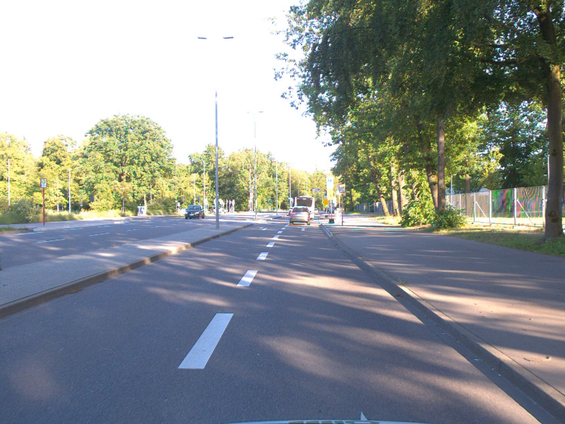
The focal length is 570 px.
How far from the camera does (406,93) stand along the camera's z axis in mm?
20285

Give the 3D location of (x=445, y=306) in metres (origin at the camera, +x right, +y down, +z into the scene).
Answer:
(2.39, 1.31, 8.26)

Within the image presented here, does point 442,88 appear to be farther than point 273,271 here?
Yes

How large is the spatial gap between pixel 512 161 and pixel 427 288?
192 ft

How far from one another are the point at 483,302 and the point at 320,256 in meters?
10.1

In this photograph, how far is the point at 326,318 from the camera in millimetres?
7982

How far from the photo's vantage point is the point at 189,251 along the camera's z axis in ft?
62.8

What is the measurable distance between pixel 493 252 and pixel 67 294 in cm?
1131

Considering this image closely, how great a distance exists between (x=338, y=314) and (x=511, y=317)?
2.38 metres

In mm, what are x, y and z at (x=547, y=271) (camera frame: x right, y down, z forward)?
(5373, 1152, 11394)

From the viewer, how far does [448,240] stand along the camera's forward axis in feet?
69.9

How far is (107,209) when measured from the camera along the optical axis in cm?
7539

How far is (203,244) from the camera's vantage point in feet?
74.7

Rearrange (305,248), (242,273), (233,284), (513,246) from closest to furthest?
1. (233,284)
2. (242,273)
3. (513,246)
4. (305,248)

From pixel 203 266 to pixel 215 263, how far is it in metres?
0.59

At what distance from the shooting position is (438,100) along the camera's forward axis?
1852cm

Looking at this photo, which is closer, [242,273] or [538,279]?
[538,279]

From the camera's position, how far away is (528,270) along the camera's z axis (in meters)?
11.6

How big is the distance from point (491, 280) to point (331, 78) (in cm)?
863

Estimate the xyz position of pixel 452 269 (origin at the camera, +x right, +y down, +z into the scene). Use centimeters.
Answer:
(379, 122, 1256)

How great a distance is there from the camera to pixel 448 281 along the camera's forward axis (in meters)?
10.6

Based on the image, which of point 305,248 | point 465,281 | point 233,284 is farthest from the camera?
point 305,248

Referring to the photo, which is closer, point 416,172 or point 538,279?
point 538,279
